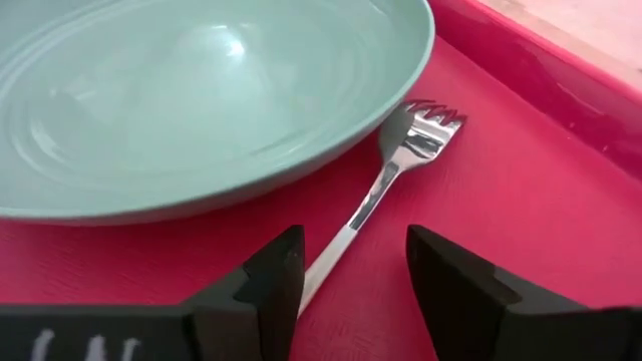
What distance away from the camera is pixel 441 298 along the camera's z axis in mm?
80

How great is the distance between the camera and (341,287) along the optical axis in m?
0.105

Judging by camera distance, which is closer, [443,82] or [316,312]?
[316,312]

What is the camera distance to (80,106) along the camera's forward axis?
0.508 ft

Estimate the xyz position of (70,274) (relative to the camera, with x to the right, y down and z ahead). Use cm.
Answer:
(-8.7, 3.2, 11.1)

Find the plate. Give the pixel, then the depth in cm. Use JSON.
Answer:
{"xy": [191, 90], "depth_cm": 16.5}

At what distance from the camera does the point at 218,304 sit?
0.058m

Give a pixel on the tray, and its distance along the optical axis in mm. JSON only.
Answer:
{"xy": [522, 191], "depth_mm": 123}

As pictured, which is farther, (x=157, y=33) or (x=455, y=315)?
(x=157, y=33)

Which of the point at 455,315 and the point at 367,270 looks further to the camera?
the point at 367,270

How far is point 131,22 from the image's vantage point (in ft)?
0.606

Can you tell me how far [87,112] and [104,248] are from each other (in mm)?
75

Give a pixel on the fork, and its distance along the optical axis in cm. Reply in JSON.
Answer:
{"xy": [386, 181], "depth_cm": 11.9}

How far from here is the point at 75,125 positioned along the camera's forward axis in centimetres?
14.8

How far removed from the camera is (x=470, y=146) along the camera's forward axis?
0.136m

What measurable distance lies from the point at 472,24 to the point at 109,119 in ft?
0.620

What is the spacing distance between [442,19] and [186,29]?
0.146m

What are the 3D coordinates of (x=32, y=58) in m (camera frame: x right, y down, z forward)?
(-0.145, -0.062, 0.162)

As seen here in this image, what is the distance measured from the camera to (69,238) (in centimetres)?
11.9

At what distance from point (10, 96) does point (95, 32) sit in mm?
56
